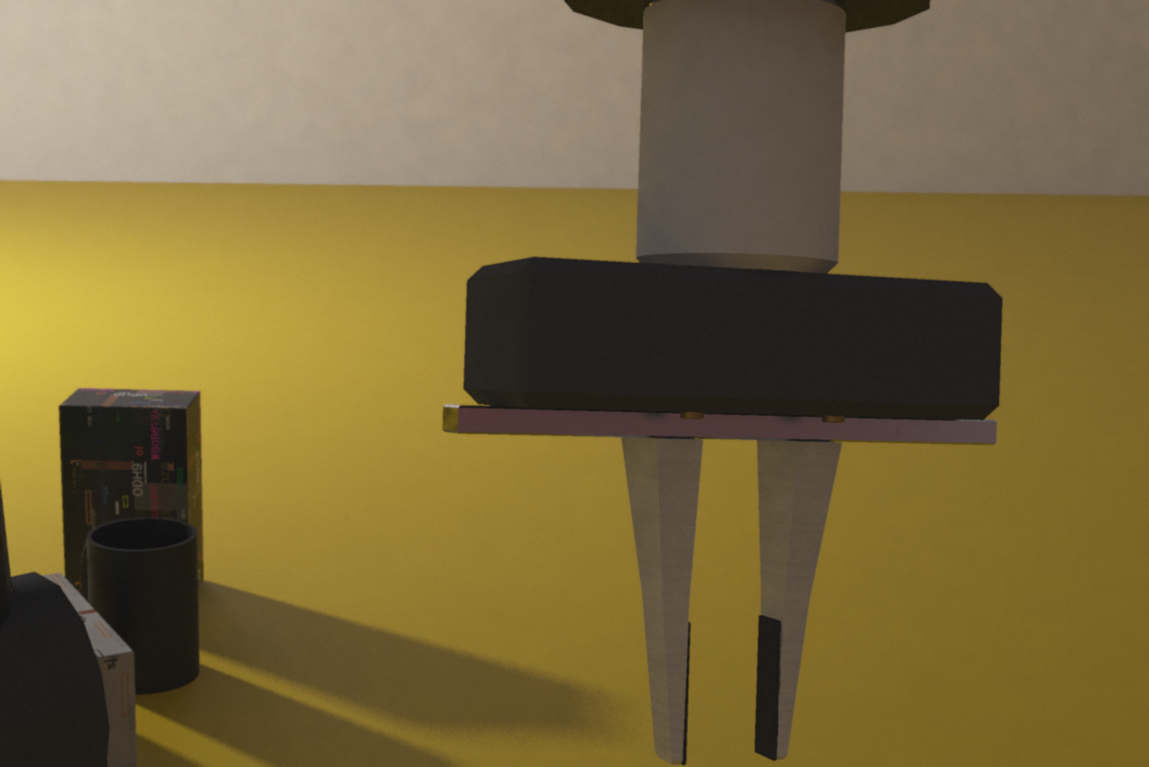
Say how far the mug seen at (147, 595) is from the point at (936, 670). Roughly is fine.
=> 60 cm.
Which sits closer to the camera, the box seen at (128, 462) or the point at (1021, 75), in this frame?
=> The box seen at (128, 462).
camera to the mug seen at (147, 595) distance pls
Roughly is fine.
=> 127 cm.
